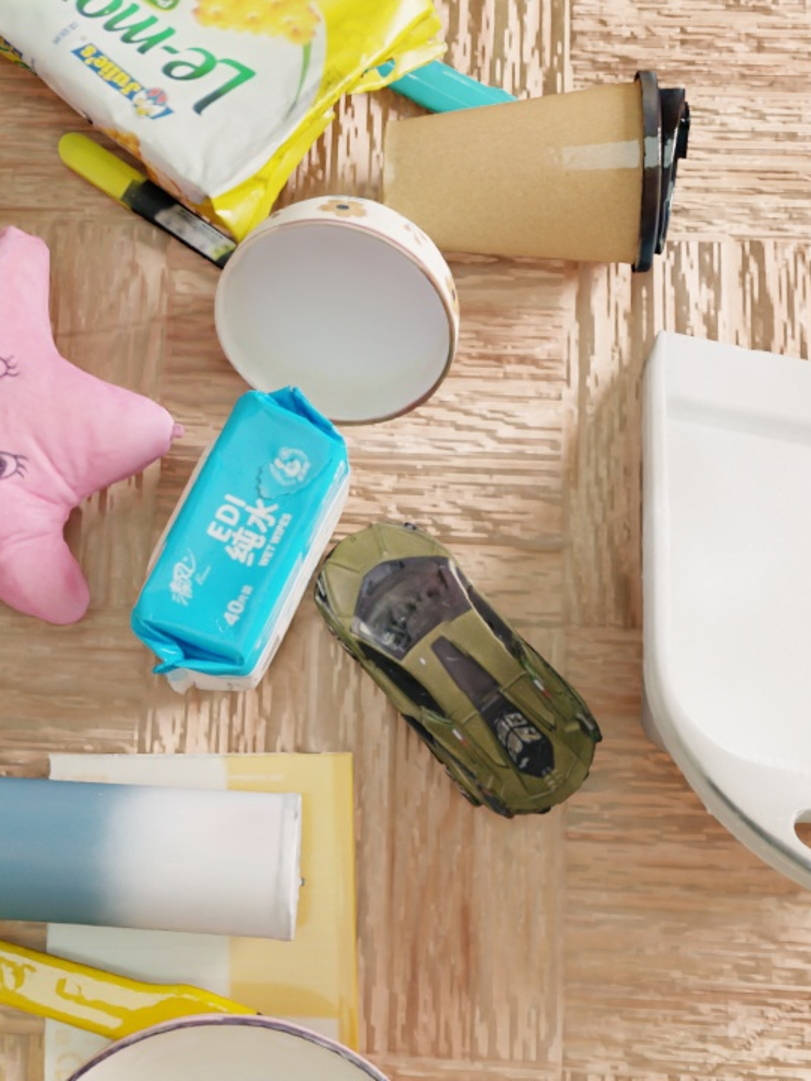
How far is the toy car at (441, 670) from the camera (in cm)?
63.8
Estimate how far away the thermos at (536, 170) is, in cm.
66.1
